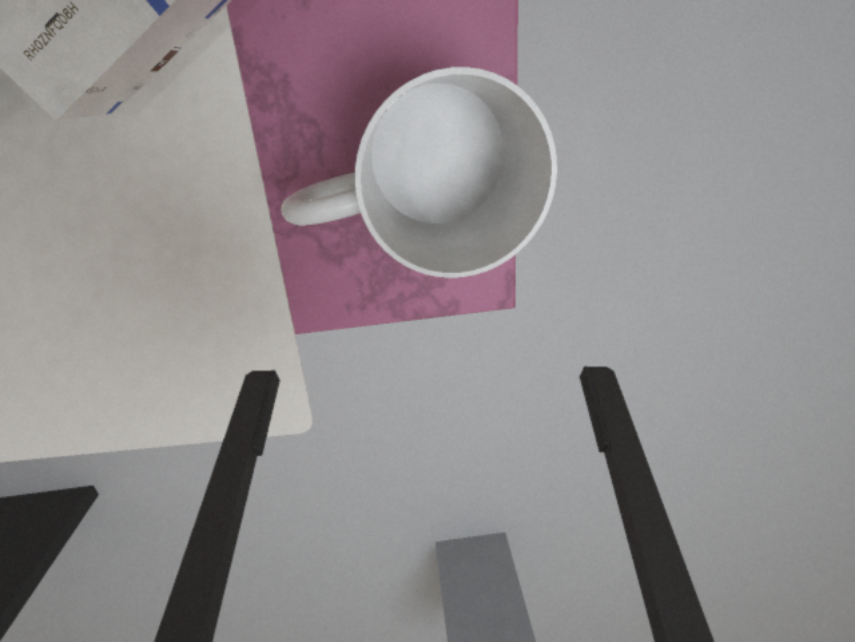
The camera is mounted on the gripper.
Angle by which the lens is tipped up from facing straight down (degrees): 29°
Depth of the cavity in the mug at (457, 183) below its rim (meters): 0.063 m
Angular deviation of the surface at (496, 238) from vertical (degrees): 3°
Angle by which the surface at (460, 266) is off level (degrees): 87°
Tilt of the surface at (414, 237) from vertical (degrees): 3°
